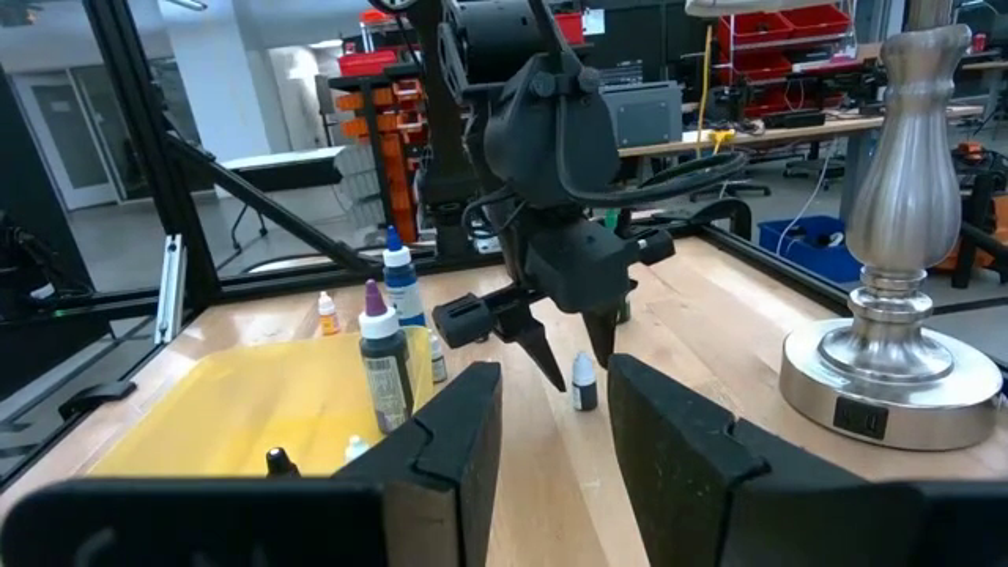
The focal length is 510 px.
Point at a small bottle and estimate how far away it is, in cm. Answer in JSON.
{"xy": [383, 337], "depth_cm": 35.2}
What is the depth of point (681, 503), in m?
0.072
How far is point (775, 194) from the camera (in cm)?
365.9
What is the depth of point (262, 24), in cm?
415.4
